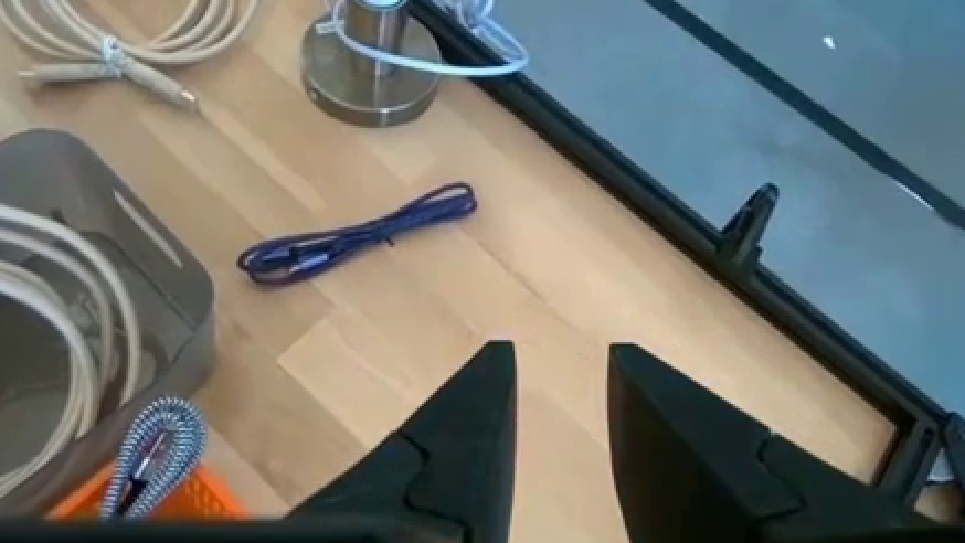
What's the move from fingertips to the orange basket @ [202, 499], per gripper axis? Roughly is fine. left by 15 cm, then down by 17 cm, then forward by 17 cm
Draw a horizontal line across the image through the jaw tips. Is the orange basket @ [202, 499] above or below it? below
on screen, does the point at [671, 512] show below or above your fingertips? below
